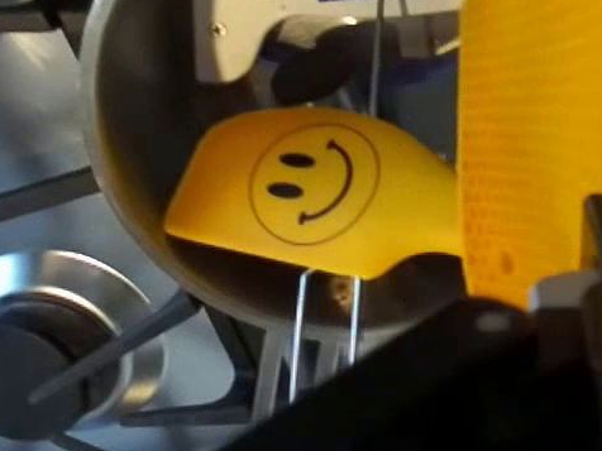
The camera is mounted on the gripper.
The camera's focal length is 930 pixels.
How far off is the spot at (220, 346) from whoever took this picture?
~520 millimeters

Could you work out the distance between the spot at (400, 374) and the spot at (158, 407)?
~457 millimeters

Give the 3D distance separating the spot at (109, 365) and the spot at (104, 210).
~84 millimeters

